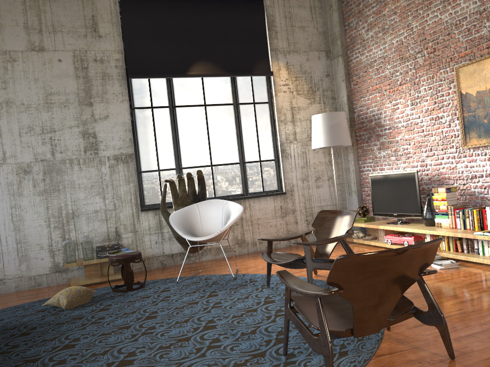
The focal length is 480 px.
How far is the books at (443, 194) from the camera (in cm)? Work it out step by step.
Endpoints: (433, 195), (456, 193)
Actual span ≈ 30.5 cm
Apparent span = √((456 - 433)² + (195 - 193)²) = 23 px
Distance from the camera = focal length · actual span / apparent span = 480 · 30.5 / 23 = 636.5 cm
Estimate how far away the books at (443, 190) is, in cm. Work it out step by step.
Endpoints: (432, 191), (456, 188)
Actual span ≈ 33.2 cm
Apparent span = √((456 - 432)² + (191 - 188)²) = 24 px
Distance from the camera = focal length · actual span / apparent span = 480 · 33.2 / 24 = 664.0 cm
